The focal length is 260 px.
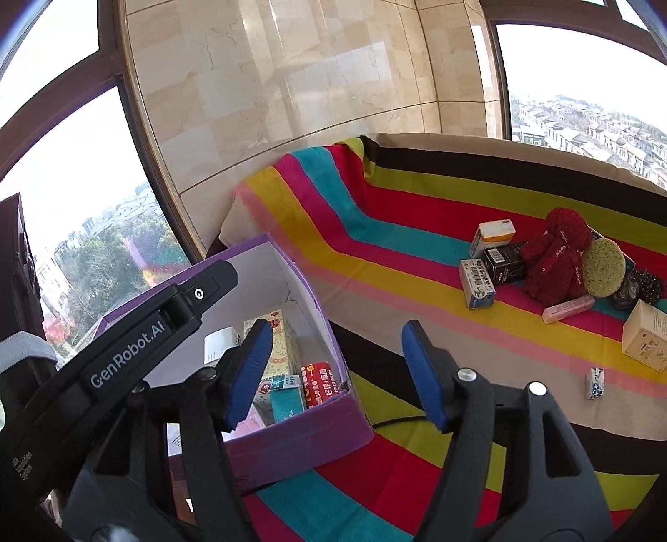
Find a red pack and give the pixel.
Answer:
[319, 382]

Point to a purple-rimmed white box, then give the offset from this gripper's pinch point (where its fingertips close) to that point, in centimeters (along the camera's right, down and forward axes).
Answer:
[292, 438], offset (-2.6, 6.6, 0.2)

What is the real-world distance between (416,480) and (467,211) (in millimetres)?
385

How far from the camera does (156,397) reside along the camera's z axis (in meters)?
0.065

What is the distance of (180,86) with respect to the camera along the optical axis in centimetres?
20.7

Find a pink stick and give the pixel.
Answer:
[569, 308]

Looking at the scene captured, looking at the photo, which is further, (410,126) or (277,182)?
(410,126)

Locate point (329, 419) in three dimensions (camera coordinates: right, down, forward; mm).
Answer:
(-2, 89, 134)

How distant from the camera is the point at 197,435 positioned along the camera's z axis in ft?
0.166

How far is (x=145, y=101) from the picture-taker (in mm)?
188

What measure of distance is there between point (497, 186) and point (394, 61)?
1.105 feet

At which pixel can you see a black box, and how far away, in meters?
(505, 262), 0.280 meters

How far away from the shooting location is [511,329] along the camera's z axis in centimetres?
24.4

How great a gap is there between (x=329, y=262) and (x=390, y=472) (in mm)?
325

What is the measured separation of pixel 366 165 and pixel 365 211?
0.087m

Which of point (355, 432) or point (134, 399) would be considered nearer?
point (134, 399)

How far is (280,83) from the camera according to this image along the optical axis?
0.285 metres

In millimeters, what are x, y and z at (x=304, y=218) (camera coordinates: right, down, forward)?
(-44, -81, 389)

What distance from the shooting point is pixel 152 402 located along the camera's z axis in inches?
2.44

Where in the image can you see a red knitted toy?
[555,258]

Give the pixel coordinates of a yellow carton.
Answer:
[279, 346]

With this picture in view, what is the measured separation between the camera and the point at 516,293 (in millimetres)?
280
